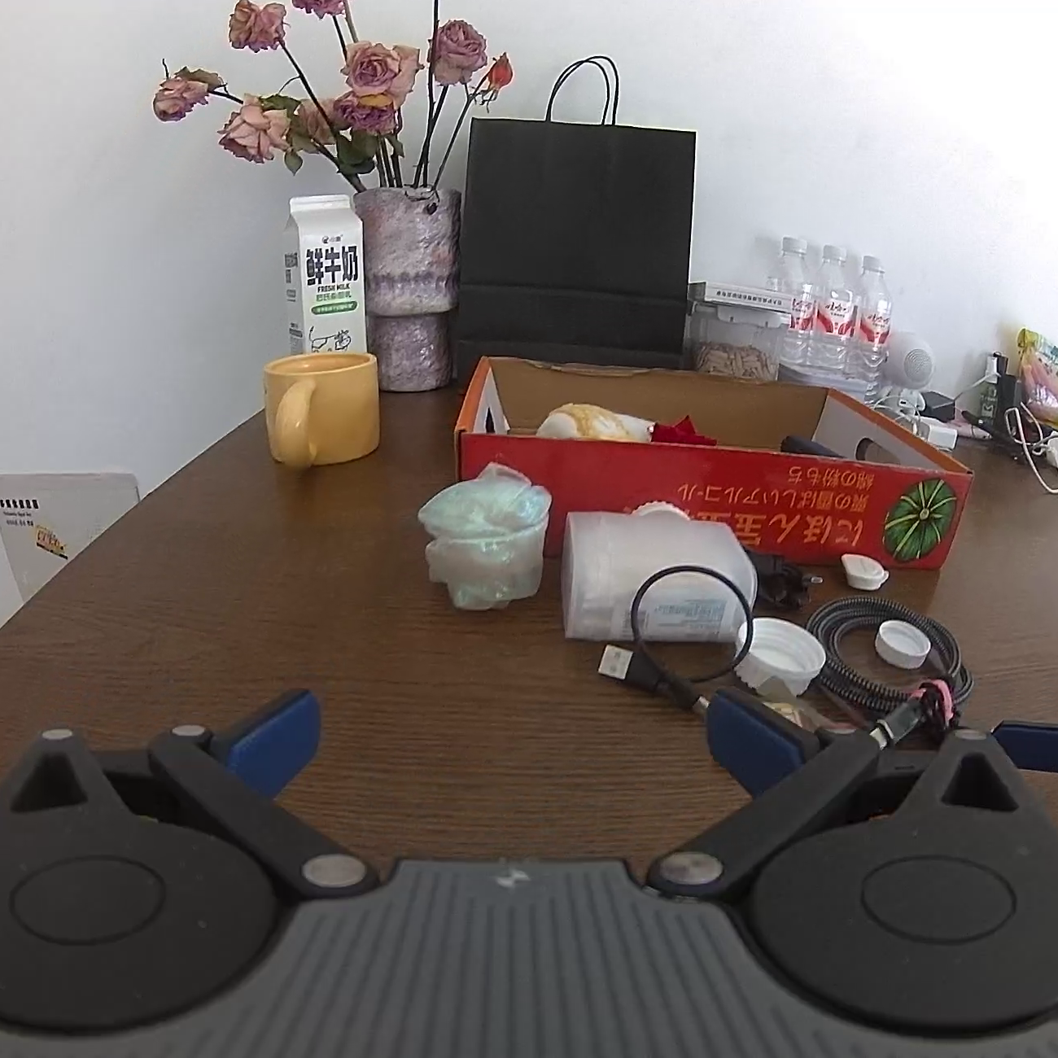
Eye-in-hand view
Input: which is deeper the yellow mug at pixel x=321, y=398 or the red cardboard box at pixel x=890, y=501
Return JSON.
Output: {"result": "yellow mug"}
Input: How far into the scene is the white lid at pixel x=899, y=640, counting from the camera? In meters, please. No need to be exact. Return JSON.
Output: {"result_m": 0.25}
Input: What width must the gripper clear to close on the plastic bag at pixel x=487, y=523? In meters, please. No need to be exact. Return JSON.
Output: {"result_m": 0.06}
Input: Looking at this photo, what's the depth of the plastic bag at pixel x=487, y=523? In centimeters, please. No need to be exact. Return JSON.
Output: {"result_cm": 27}
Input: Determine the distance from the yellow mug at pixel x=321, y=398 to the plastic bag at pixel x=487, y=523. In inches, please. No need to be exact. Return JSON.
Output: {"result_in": 9}
